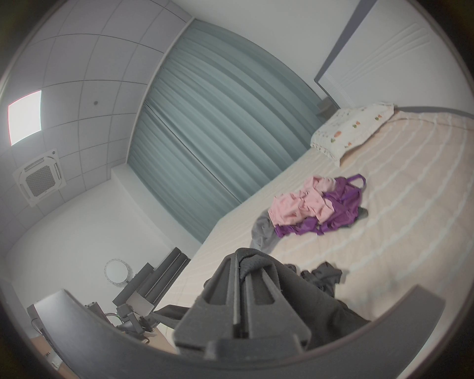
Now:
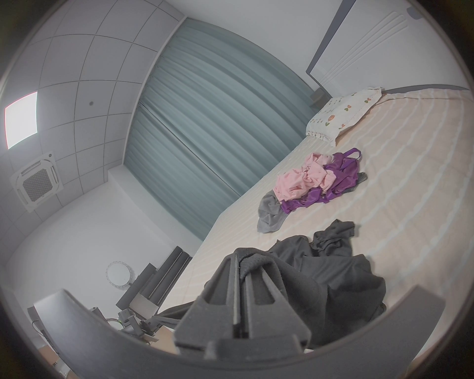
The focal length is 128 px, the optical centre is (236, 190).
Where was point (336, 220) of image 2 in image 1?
[325, 262]
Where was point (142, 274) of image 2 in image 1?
[139, 273]
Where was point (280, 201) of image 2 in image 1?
[274, 225]
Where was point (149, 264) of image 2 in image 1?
[147, 264]
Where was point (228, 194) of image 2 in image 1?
[228, 199]
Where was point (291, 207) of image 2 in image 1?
[285, 232]
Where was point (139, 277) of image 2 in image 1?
[136, 276]
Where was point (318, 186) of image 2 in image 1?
[314, 216]
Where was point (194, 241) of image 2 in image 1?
[193, 243]
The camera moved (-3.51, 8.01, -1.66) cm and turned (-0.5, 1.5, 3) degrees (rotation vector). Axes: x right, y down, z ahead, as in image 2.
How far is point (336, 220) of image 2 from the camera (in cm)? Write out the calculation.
In image 1: (325, 262)
Lens distortion: too large to triangulate
Depth by eye ~ 25.3 cm
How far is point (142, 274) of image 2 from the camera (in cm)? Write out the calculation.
In image 1: (139, 273)
Lens distortion: too large to triangulate
Depth by eye ~ 163.8 cm
